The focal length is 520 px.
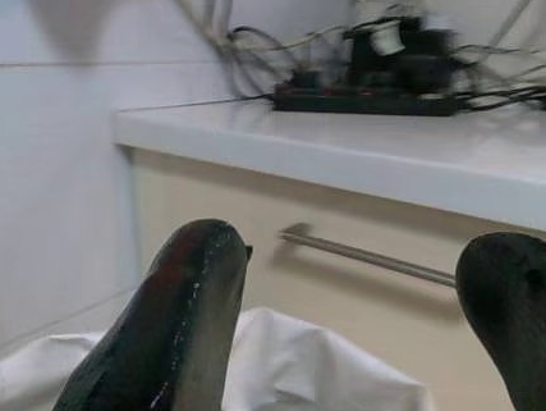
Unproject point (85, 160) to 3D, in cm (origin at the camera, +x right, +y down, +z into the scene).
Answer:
(-20.2, -4.8, 57.9)

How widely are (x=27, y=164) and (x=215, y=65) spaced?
28.2 cm

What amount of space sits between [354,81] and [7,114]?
1.473 ft

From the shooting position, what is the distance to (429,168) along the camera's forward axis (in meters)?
0.37

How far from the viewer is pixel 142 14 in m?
0.60

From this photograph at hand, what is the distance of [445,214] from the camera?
1.227 feet

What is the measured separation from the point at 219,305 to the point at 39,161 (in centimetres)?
51.2

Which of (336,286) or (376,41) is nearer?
(336,286)

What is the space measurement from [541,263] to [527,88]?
755 mm

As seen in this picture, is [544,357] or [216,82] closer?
[544,357]

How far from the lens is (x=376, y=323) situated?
0.43 metres

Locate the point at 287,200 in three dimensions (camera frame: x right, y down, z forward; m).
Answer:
(0.013, -0.004, 0.466)

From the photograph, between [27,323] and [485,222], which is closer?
[485,222]

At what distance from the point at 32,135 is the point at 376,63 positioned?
46.5 centimetres

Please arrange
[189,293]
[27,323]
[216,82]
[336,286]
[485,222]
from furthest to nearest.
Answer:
1. [216,82]
2. [27,323]
3. [336,286]
4. [485,222]
5. [189,293]

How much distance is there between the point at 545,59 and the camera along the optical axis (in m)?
0.73

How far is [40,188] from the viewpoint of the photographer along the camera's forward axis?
54.5 centimetres

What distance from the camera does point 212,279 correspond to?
0.257 ft

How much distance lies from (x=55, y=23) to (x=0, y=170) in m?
0.15

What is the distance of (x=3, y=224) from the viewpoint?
1.711ft

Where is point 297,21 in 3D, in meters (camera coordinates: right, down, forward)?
(0.037, -0.281, 0.797)

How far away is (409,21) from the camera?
0.76 meters

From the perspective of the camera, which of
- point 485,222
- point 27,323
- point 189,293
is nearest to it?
point 189,293
